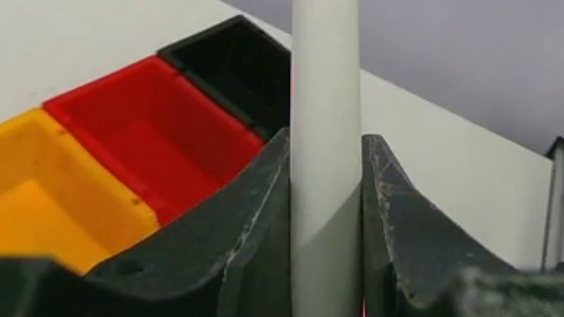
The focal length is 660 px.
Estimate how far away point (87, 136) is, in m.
0.52
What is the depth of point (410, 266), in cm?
7.4
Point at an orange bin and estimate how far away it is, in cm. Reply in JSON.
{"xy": [19, 188], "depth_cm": 54.8}
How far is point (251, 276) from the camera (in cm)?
7.5
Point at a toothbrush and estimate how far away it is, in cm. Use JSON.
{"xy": [325, 62], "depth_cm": 11.1}
